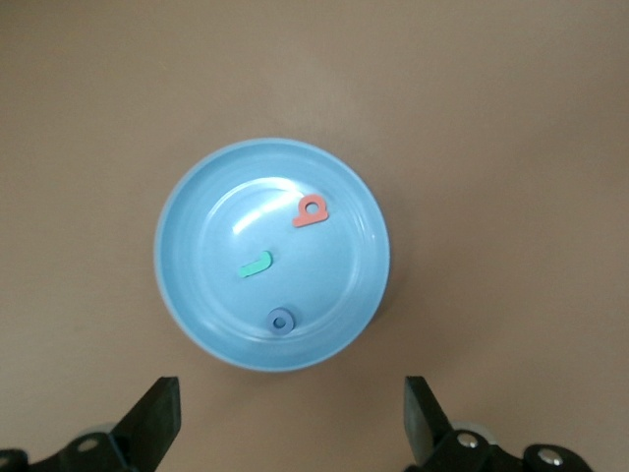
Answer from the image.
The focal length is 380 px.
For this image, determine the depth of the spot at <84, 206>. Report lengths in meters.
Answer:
approx. 0.341 m
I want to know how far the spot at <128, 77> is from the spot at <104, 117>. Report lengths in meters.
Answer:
approx. 0.041 m
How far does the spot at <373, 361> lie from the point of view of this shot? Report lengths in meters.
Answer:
approx. 0.353 m
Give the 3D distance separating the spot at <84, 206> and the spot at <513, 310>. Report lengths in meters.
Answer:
approx. 0.403 m
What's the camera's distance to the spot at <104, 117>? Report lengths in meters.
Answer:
approx. 0.335 m
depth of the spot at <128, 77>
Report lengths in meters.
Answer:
approx. 0.333 m
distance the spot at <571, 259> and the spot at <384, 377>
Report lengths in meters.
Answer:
approx. 0.203 m
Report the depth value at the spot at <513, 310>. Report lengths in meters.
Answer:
approx. 0.350 m
